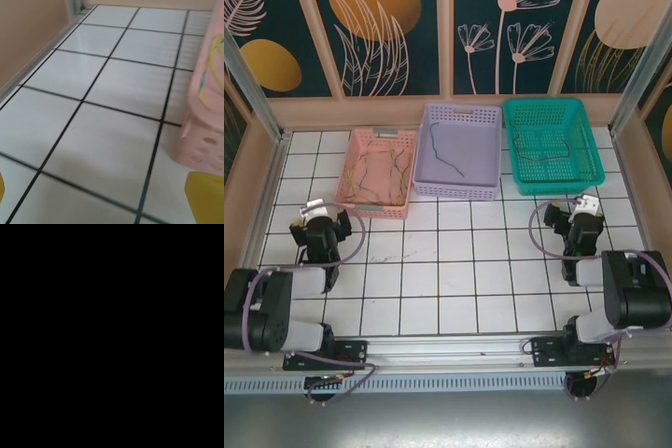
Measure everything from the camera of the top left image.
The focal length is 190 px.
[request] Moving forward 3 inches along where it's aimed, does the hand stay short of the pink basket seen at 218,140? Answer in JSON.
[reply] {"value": false}
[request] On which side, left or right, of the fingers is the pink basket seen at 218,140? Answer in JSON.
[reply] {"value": "right"}
